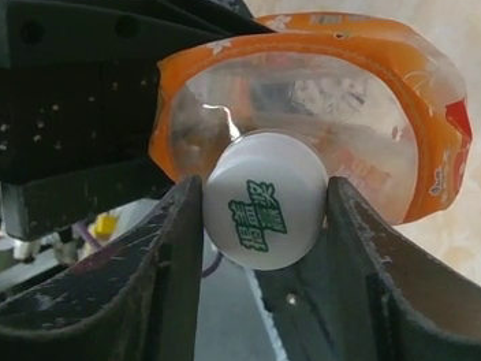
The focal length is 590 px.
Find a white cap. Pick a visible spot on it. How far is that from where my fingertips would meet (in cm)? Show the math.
Where the fingertips would meet: pixel (267, 188), depth ≈ 14.9 cm
White cap: pixel (264, 192), depth ≈ 13.7 cm
Ahead = object depth − fingertip depth = 13.7 − 14.9 = -1.2 cm
Right of the fingertips ≈ 0.0 cm
Down from the fingertips ≈ -0.1 cm
Total distance = √(ahead² + right² + down²) = √((-1.2)² + 0.0² + (-0.1)²) = 1.2 cm
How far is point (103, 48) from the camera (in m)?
0.200
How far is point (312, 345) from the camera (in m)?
0.452
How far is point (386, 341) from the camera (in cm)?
7.3
